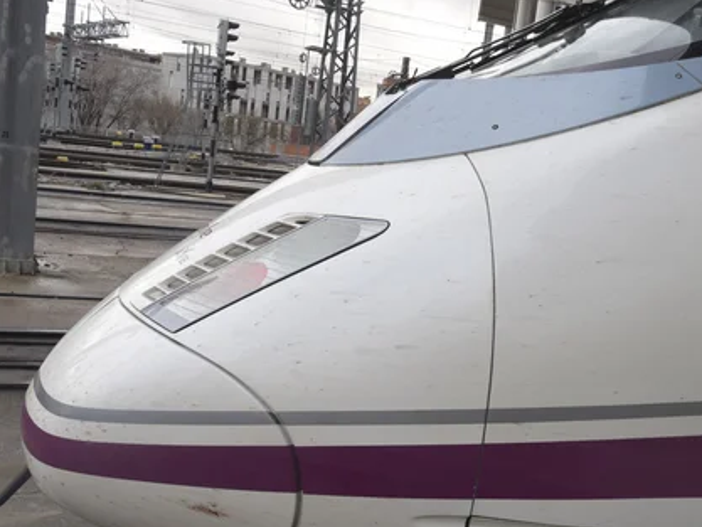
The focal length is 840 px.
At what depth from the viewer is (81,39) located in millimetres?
53311

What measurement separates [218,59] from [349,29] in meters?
10.0

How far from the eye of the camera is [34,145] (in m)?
10.4

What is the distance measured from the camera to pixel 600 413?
2.03 meters

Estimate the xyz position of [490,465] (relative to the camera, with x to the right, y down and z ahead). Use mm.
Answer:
(343, 497, 2036)

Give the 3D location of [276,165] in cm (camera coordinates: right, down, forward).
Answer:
(-346, -459, 4026)

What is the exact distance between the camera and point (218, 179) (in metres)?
29.1

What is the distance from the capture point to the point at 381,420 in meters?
2.03

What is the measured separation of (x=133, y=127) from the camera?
7148 cm

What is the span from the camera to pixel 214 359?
210 cm

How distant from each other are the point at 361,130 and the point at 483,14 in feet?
118

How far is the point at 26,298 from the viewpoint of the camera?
30.5 feet

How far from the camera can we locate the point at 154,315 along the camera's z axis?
91.6 inches

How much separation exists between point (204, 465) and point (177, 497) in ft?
0.41

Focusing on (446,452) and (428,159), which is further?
(428,159)

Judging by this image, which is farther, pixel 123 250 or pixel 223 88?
pixel 223 88

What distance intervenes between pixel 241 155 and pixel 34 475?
4214 cm

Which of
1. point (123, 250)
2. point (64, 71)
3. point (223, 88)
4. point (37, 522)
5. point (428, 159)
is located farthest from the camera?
point (64, 71)

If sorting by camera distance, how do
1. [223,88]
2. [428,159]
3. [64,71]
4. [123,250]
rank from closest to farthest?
[428,159]
[123,250]
[223,88]
[64,71]

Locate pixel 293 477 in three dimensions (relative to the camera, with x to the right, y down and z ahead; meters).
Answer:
(-0.14, 0.52, 2.06)

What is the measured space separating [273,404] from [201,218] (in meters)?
16.7

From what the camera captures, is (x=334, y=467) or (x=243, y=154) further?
(x=243, y=154)

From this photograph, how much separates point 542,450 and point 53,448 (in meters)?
1.29
